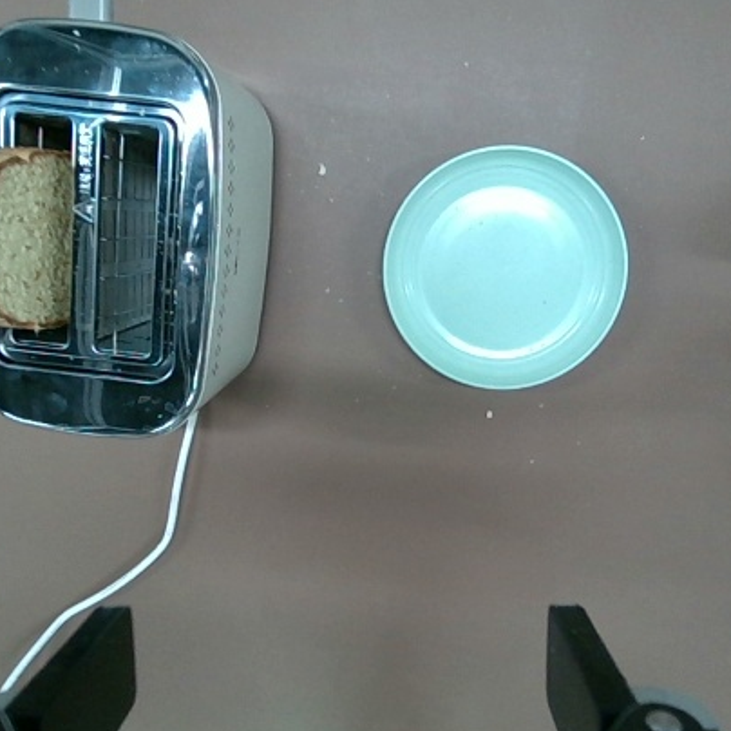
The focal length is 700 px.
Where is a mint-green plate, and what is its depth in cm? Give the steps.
Location: (503, 266)
Edge pixels: (384, 267), (626, 267)
Span in the image = 626 - 384 = 242 px
Real span ≈ 19.8 cm
Depth = focal length × real span / span in the image = 700 × 19.8 / 242 = 57.3 cm
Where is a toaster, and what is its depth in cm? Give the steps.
Location: (167, 140)
Edge pixels: (107, 432), (122, 26)
Span in the image = √((122 - 107)² + (432 - 26)²) = 406 px
Real span ≈ 24.2 cm
Depth = focal length × real span / span in the image = 700 × 24.2 / 406 = 41.7 cm
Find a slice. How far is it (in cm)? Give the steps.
Location: (13, 192)
Edge pixels: (10, 326), (13, 148)
Span in the image = √((13 - 10)² + (326 - 148)²) = 178 px
Real span ≈ 10.0 cm
Depth = focal length × real span / span in the image = 700 × 10.0 / 178 = 39.3 cm
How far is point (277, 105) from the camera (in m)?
0.577
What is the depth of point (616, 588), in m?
0.647
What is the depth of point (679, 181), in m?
0.577
